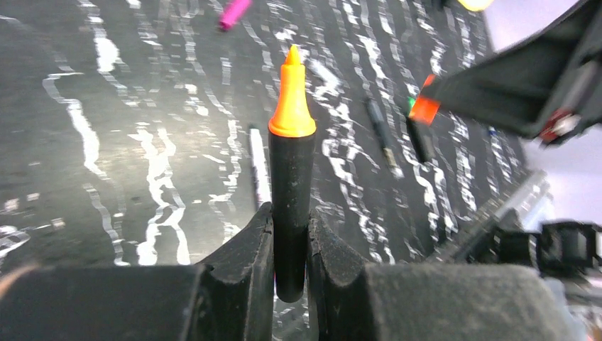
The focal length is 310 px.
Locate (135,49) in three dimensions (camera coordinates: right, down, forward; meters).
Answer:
(-0.133, -0.103, 0.253)

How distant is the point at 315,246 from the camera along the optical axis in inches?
3.64

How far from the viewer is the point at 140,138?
0.248 m

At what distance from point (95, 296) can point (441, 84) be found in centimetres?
24.5

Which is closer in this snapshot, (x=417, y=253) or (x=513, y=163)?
(x=417, y=253)

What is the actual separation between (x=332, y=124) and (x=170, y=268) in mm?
344

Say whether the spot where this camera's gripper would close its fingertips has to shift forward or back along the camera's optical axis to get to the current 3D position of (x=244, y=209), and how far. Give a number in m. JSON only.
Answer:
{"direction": "forward", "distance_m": 0.143}

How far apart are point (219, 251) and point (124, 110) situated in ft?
0.676

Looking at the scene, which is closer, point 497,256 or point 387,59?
point 387,59

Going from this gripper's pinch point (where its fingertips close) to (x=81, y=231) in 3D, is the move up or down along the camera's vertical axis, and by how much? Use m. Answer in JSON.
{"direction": "down", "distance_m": 0.024}

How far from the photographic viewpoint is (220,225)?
277mm

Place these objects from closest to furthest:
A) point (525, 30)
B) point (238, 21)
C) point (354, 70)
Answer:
point (238, 21), point (354, 70), point (525, 30)

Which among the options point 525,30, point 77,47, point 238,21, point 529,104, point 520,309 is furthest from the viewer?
point 525,30

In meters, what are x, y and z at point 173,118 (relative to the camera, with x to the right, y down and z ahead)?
(-0.105, -0.048, 0.264)

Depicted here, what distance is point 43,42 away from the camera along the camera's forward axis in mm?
219

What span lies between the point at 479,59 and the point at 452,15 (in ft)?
0.351

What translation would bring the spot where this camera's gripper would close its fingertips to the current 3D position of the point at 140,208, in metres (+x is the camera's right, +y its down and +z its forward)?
(-0.120, 0.010, 0.093)

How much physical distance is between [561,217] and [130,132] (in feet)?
2.936

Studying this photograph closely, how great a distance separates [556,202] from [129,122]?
2.888ft

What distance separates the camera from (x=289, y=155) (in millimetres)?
102

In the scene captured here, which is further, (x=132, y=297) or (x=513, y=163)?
(x=513, y=163)

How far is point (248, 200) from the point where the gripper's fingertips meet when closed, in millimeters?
152

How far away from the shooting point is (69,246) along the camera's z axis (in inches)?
8.45

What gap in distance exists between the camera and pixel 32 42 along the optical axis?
0.707 ft

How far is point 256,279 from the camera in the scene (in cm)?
6.8

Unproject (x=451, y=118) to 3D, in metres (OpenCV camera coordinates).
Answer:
(0.265, -0.093, 0.518)

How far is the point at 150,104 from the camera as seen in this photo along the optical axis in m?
0.255
